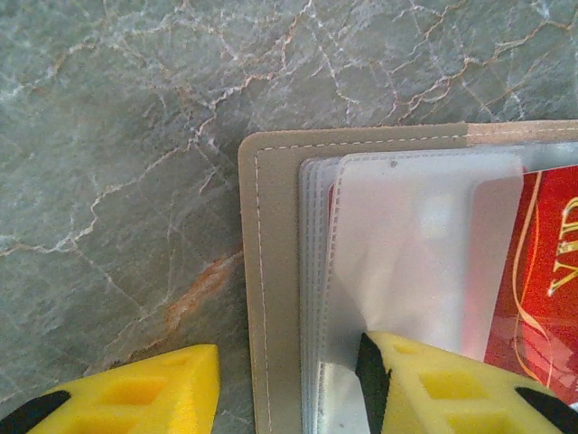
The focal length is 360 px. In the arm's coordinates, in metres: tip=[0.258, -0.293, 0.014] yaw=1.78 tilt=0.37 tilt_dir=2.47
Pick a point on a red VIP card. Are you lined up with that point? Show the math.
Red VIP card: at (533, 343)
Where the gripper would land: (285, 342)
Error right in the image: about 0.072 m
Error up in the image: about -0.007 m
Image right, in the arm's axes = (cos(yaw), sin(yaw)) = (cos(1.78), sin(1.78)) = (-0.208, 0.978)
Image up, in the arm's axes = (-sin(yaw), cos(yaw)) = (-0.978, -0.208)
Move = error right * image right + error up * image up = 0.072 * (-0.208, 0.978) + (-0.007) * (-0.978, -0.208) = (-0.008, 0.072) m
Goal = tip + move = (0.258, -0.293) + (-0.008, 0.072) = (0.250, -0.221) m
Length of the move = sqrt((-0.008)^2 + 0.072^2) = 0.072 m
Lined up (within 0.02 m)? 0.072 >= 0.02, so no
